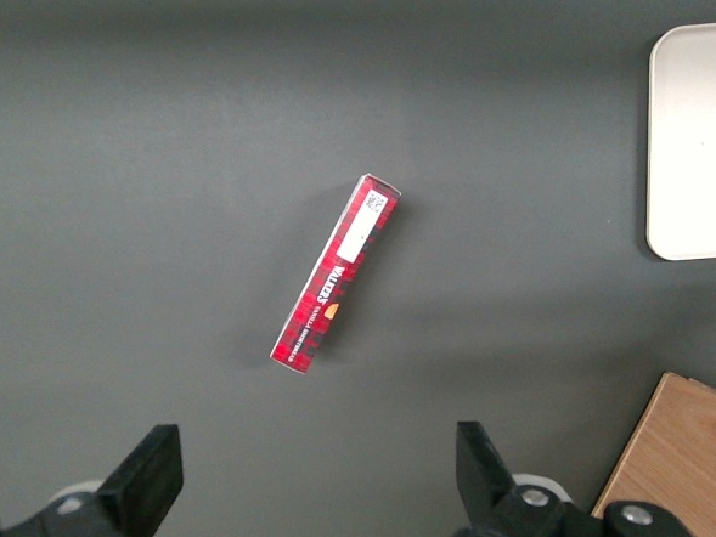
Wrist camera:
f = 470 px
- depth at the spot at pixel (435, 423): 59 centimeters
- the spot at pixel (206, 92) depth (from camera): 53 centimeters
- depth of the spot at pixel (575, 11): 52 centimeters
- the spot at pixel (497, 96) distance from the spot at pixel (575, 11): 12 centimeters
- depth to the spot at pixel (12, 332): 56 centimeters
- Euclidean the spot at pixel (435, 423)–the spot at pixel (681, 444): 27 centimeters
